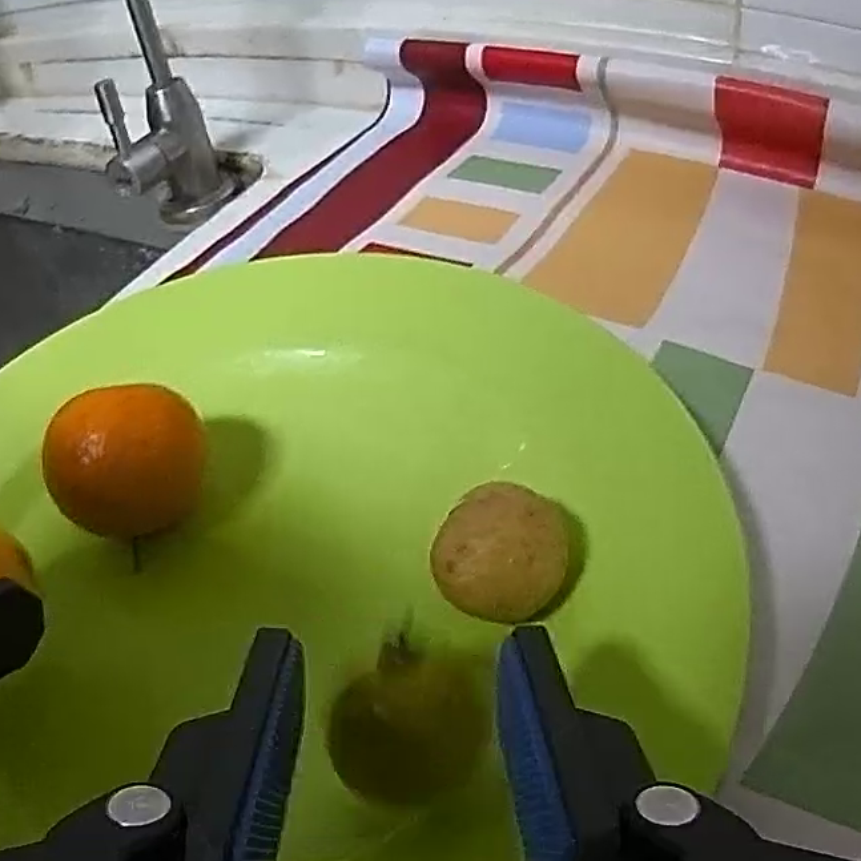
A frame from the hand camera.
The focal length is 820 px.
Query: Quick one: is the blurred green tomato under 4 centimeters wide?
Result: yes
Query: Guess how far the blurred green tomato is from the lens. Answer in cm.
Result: 13.0 centimeters
